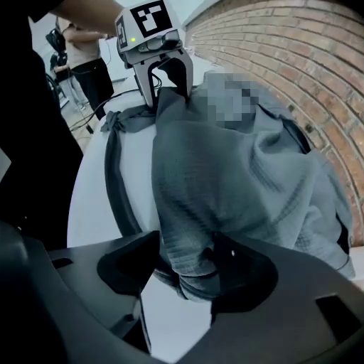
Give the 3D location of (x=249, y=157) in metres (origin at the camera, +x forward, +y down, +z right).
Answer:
(0.110, -0.029, 0.079)

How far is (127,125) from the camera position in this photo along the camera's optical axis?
0.17 meters

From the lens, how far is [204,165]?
0.10 meters

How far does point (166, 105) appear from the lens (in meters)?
0.16

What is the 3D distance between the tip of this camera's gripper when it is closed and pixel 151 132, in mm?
154

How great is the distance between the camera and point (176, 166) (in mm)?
102

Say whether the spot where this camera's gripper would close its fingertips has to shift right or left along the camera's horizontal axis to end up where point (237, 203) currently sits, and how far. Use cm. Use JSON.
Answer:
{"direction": "right", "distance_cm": 5.7}

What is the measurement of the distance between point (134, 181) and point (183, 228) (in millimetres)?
89

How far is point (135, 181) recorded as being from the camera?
0.440 feet

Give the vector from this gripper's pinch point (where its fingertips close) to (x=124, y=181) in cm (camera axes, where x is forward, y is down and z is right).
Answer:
(2.8, -5.3, -7.4)

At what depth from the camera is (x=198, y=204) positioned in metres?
0.10

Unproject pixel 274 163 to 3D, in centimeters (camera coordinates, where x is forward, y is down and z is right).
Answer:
(10.2, -2.2, 11.0)

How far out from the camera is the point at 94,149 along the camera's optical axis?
15.9cm

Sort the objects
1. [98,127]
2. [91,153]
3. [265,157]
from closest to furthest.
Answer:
[265,157] < [91,153] < [98,127]

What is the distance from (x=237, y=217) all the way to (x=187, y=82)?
25.0cm

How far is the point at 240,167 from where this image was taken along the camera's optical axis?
4.25 inches

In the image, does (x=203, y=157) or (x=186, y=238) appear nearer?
(x=186, y=238)

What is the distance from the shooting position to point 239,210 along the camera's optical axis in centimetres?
9.6

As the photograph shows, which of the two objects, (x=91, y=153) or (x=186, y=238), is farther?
(x=91, y=153)

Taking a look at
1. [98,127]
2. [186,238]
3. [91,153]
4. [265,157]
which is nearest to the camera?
[186,238]

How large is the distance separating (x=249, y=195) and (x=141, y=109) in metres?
0.22

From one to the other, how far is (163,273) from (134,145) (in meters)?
0.17

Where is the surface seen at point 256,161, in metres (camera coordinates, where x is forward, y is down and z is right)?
(0.107, -0.024, 0.085)

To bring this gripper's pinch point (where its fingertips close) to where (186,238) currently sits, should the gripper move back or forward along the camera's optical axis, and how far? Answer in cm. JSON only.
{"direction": "back", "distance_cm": 2.4}

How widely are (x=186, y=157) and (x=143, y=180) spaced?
0.07 meters

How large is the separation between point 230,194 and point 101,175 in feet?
0.56
